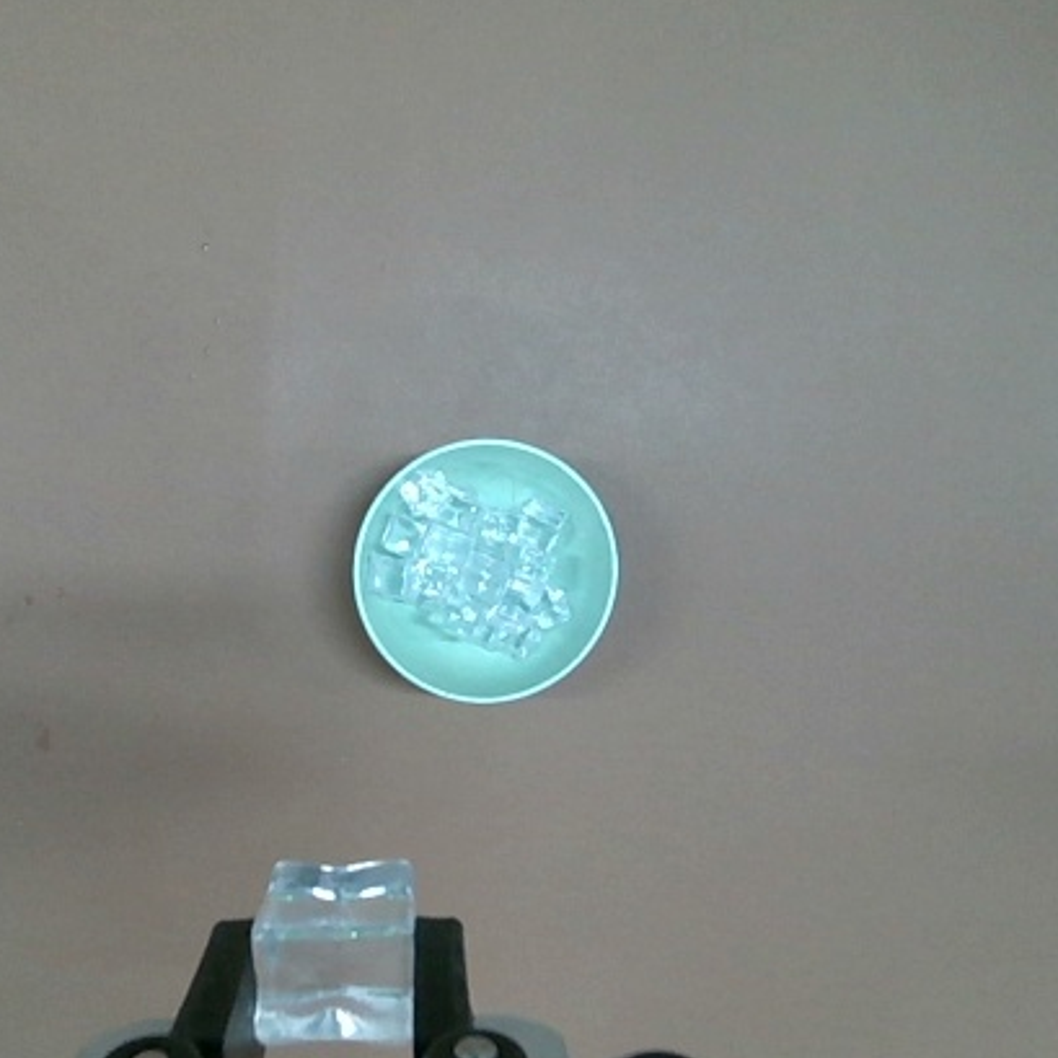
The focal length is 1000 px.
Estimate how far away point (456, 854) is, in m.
0.585
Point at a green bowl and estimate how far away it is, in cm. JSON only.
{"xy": [508, 474], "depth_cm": 53.6}
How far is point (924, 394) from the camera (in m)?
0.557
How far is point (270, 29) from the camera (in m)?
0.516
